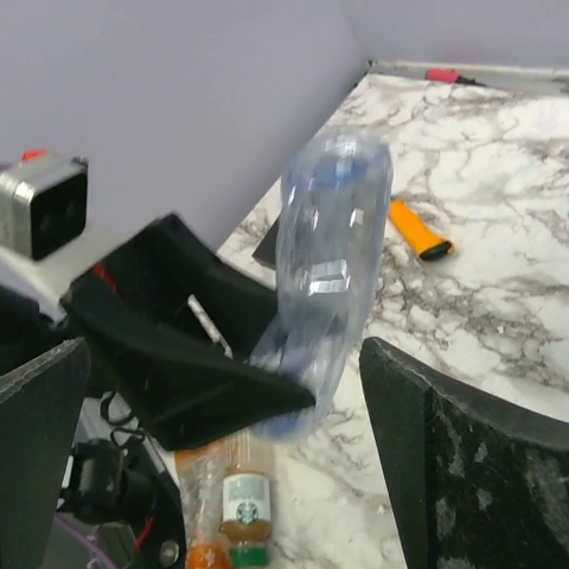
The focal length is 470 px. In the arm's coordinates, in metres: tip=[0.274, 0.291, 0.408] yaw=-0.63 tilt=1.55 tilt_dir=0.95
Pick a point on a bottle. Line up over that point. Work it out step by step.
Bottle: pixel (245, 524)
Spot straight below the gripper: (477, 542)
Error right in the image: about -0.214 m
Error up in the image: about 0.034 m
Image right, in the arm's axes = (cos(yaw), sin(yaw)) = (cos(-0.63), sin(-0.63)) = (0.808, -0.589)
Image up, in the arm's axes = (-sin(yaw), cos(yaw)) = (0.589, 0.808)
Move = error right * image right + error up * image up = -0.214 * (0.808, -0.589) + 0.034 * (0.589, 0.808) = (-0.153, 0.154) m
Target = tip + move = (0.274, 0.291) + (-0.153, 0.154) = (0.121, 0.445) m
Distance to move = sqrt((-0.153)^2 + 0.154^2) = 0.217 m
Lined up before the move (within 0.02 m)? 0.217 >= 0.02, so no
